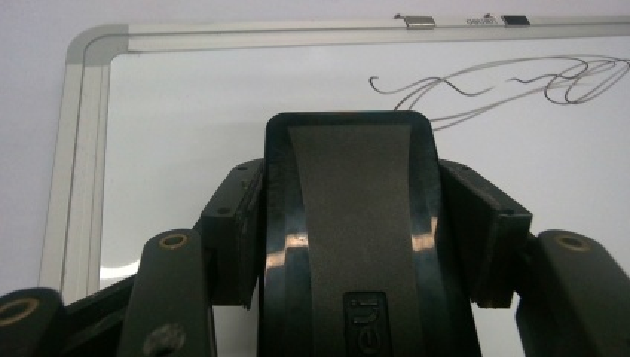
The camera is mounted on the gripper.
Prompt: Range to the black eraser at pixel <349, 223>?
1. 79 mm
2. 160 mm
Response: 1

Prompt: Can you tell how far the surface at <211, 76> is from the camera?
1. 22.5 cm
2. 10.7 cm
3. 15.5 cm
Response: 3

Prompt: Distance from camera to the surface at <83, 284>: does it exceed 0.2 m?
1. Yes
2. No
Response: 2

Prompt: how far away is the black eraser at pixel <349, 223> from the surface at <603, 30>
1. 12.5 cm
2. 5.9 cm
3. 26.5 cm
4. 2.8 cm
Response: 3

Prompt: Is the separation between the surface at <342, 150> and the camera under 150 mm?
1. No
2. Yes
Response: 2

